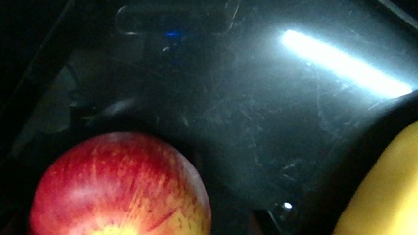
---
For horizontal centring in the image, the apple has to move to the right.
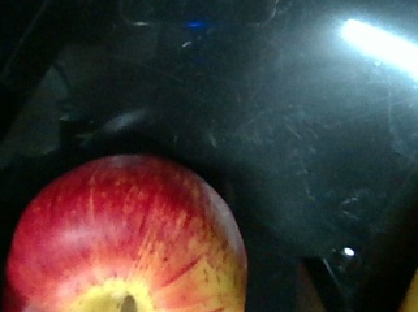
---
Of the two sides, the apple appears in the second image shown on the left.
